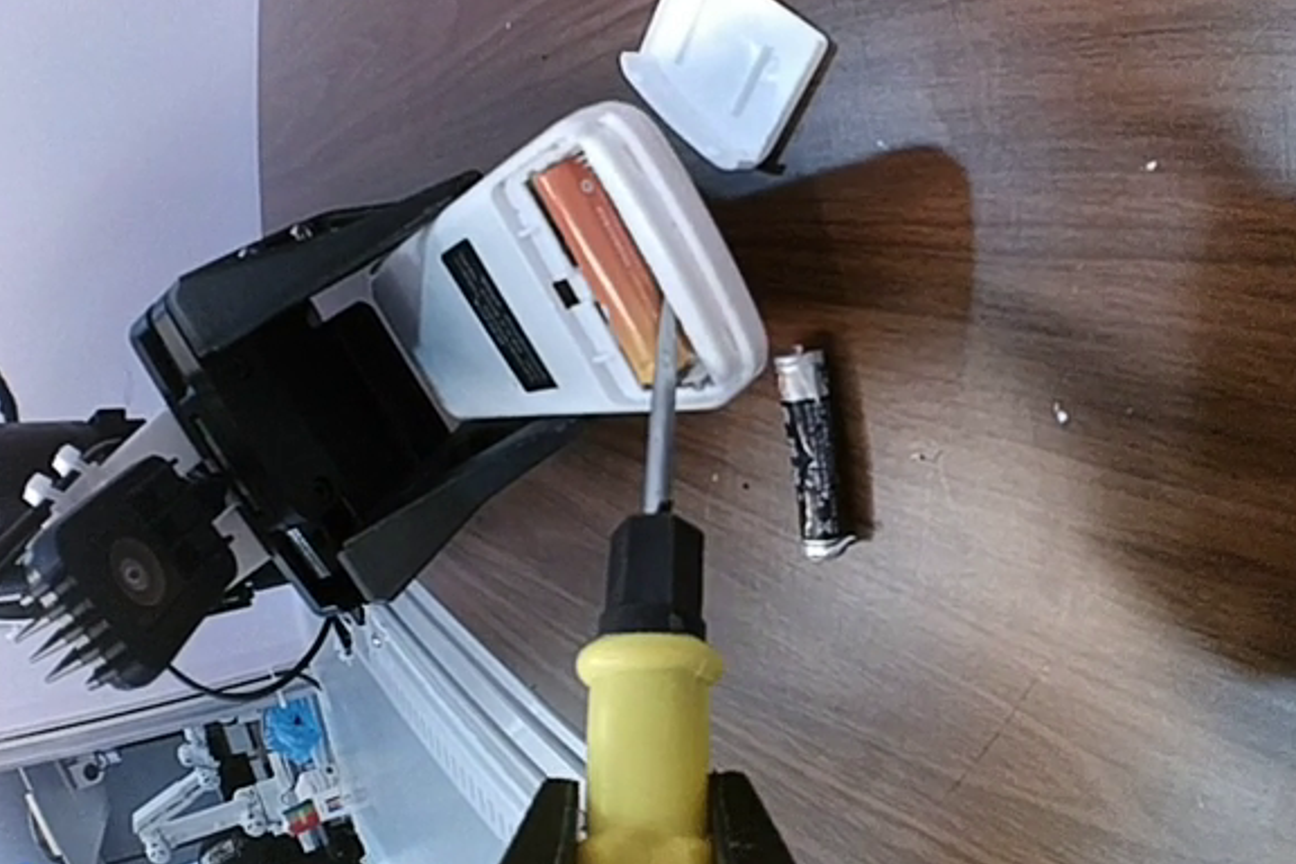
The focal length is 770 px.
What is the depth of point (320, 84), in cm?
41.2
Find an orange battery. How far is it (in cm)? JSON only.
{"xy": [577, 203], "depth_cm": 12.8}
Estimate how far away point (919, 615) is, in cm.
14.0
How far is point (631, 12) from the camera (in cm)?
17.9
